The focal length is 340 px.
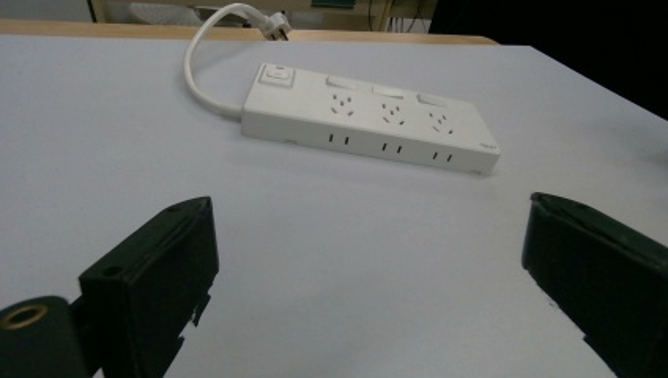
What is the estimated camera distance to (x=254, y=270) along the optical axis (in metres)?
0.187

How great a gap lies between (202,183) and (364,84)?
0.597ft

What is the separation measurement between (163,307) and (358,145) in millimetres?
228

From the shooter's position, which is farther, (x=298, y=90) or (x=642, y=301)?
(x=298, y=90)

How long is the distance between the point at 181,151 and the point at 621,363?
25.1 cm

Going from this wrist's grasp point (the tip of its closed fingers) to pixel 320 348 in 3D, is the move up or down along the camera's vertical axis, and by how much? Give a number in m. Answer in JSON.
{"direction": "down", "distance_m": 0.070}

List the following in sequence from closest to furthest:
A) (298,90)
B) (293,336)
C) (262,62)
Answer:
(293,336) < (298,90) < (262,62)

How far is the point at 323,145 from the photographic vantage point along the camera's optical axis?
0.279m

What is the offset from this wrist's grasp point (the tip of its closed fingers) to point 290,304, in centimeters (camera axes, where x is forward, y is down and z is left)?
(6.4, 5.4, 3.2)

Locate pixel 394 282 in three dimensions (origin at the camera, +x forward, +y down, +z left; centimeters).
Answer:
(19.9, 5.5, -3.6)

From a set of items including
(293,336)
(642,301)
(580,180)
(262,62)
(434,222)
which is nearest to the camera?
(642,301)

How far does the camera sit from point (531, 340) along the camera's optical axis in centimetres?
18.8

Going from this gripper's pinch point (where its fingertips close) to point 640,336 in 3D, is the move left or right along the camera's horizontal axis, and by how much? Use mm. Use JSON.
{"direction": "right", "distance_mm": 45}

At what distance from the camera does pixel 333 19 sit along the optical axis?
159.4 centimetres

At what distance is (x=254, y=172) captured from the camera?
245 millimetres

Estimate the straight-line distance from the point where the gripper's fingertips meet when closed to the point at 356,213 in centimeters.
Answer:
12.3

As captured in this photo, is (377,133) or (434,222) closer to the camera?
(434,222)

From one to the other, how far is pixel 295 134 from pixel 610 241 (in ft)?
0.751

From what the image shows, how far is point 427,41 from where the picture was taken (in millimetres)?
607

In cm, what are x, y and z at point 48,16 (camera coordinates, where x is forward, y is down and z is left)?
(111.1, -56.4, 93.2)

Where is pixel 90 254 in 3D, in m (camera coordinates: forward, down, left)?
(0.174, 0.034, 0.124)

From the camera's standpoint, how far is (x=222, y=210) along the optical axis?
8.40 inches

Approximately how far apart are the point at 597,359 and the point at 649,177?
279 millimetres

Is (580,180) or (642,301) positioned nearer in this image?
(642,301)

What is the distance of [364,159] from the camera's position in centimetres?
28.2

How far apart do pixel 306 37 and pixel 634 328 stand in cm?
52.8

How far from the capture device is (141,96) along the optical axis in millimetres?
284
